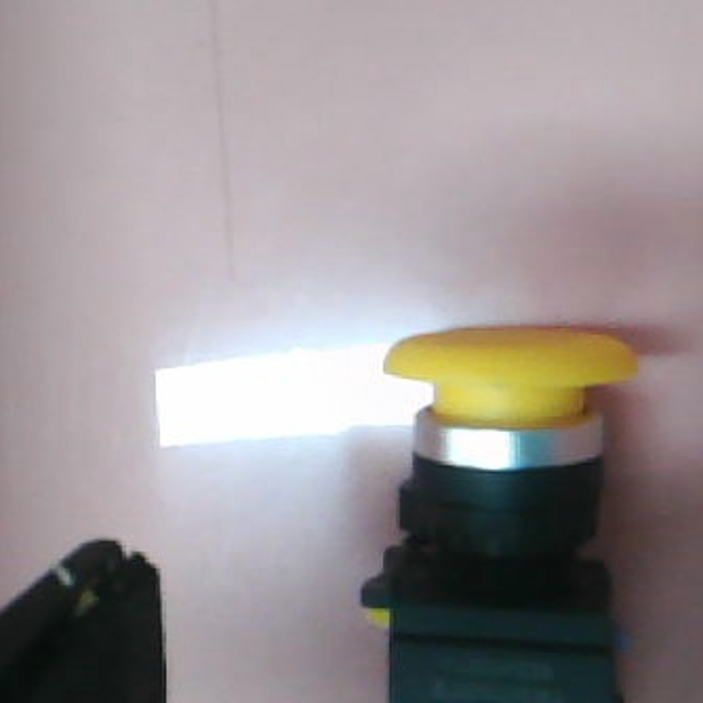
Prompt: What advance is still needed to bring the fingertips level with the button seen at column 499, row 581?
Response: About 1.3 in along the axis.

Prompt: Sideways, where's the button seen at column 499, row 581 compared to the fingertips?
Response: 0.3 in right, approximately.

